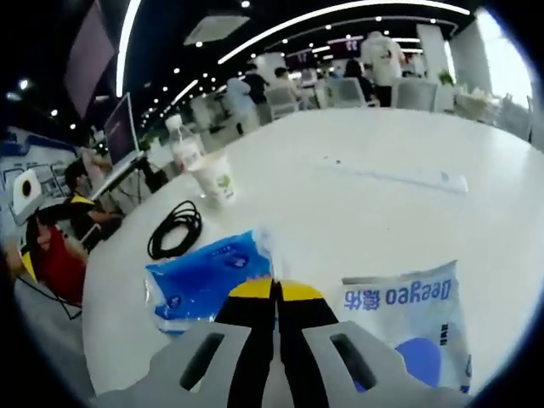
Relative to the camera, the cup located at 215,180 sits at a depth of 26.5 cm.
The camera's distance to the long pale strip located at 399,177 is greater than its distance to the packet located at 408,310 by 13.9 cm.
The range from the camera to the spot at 267,116 is 295.1 cm.
distance from the spot at 348,92 to the blue pack located at 200,280 is roughly 224.3 cm
The blue pack located at 200,280 lies at roughly 14.0 cm from the camera.
Along the camera's viewing axis, the spot at 348,92 is 169.5 cm out.
From the lens, the spot at 365,83 is about 161.7 cm away.
Between the bottle located at 183,144 and the spot at 266,297, the nearer to the camera turns out to be the spot at 266,297.
